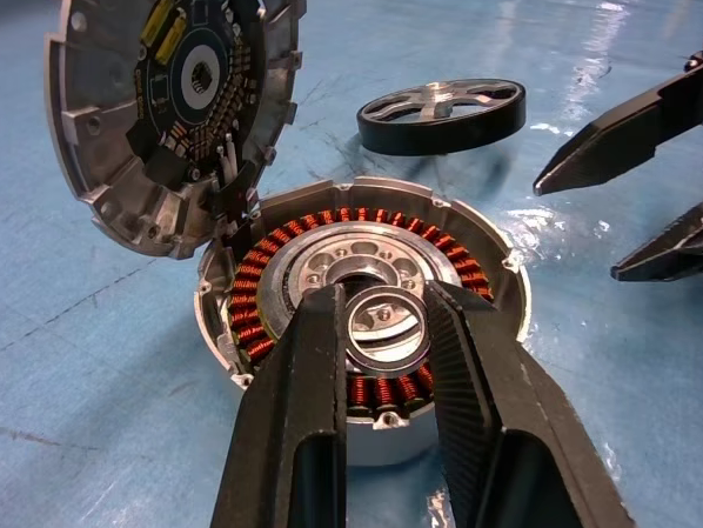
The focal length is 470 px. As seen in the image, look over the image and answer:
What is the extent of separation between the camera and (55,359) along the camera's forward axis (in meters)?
0.15

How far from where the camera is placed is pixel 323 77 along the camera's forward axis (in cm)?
32.2

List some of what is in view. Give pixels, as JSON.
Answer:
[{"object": "small silver ring", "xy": [386, 332]}]

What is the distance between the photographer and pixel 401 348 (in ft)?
0.40

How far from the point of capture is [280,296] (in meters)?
0.13

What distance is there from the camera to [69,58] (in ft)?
0.24

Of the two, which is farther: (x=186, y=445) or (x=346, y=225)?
(x=346, y=225)

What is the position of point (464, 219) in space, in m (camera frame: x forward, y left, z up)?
(0.154, -0.038, 0.015)

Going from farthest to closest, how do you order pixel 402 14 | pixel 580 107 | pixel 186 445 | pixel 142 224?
pixel 402 14, pixel 580 107, pixel 186 445, pixel 142 224

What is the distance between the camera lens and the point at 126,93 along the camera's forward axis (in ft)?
0.29

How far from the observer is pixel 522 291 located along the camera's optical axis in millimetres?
129

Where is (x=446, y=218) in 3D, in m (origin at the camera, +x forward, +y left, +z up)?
(0.160, -0.032, 0.016)

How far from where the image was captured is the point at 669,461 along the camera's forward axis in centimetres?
12.9

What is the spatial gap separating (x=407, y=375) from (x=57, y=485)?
0.319 ft

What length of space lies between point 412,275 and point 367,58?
0.880 feet

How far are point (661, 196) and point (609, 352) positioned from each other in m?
0.11

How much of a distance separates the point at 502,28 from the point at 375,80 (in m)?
0.17

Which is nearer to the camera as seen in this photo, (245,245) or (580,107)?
(245,245)
